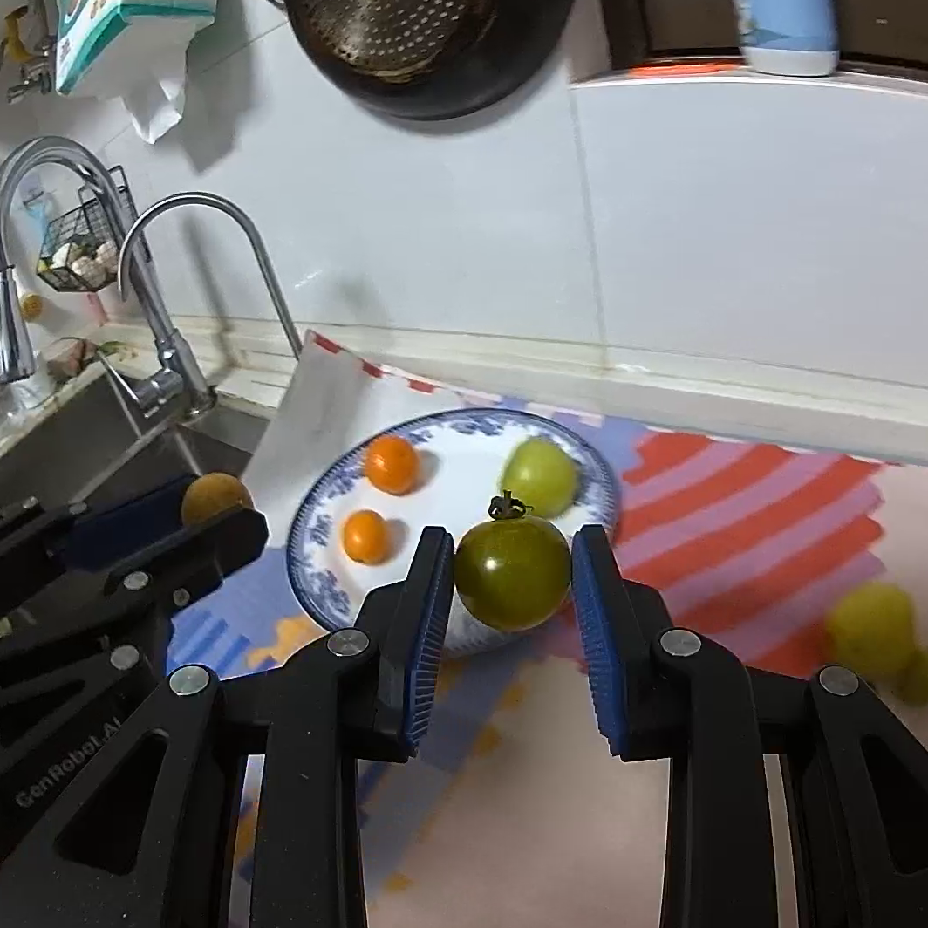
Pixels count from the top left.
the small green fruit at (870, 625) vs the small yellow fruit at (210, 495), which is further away The small green fruit.
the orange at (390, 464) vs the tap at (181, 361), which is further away The tap.
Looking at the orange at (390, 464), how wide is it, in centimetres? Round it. 4 cm.
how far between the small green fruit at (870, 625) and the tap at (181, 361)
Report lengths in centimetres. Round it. 68 cm.
